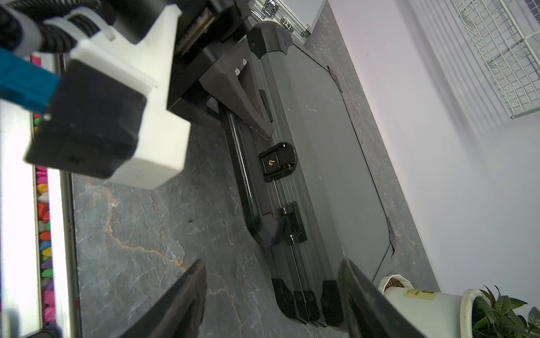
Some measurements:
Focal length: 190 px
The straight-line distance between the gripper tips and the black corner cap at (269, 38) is 19.6 cm.
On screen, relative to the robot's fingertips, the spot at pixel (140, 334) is lower.
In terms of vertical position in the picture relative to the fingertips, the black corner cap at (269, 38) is further up.
